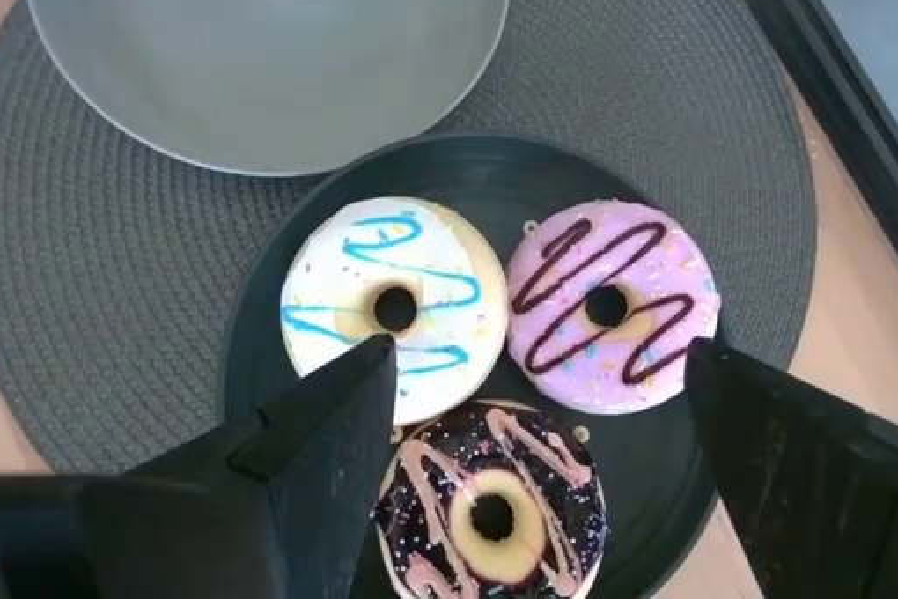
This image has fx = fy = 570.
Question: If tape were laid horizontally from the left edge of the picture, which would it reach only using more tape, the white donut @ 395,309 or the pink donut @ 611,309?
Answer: The pink donut

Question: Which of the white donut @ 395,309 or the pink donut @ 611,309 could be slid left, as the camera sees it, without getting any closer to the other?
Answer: The white donut

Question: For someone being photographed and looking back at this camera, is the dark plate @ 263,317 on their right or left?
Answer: Right

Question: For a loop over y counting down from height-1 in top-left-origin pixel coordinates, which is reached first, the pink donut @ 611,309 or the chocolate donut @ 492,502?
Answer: The chocolate donut

